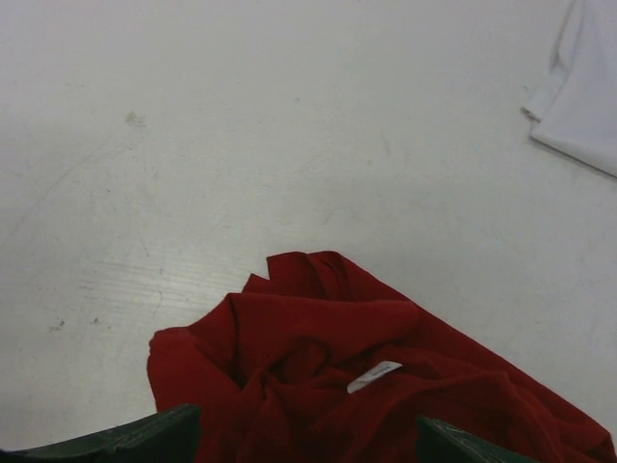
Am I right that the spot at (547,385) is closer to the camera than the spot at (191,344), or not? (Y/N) N
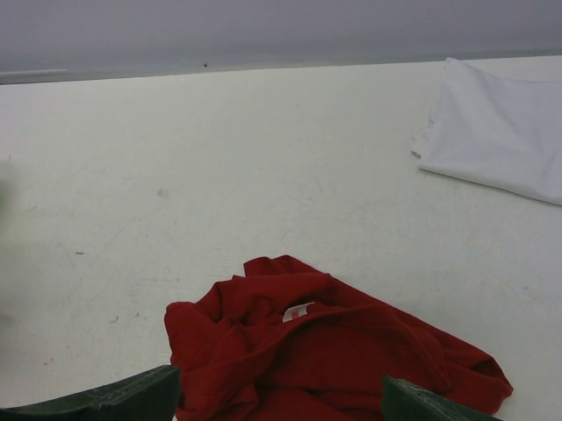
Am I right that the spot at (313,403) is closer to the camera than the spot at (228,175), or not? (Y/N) Y
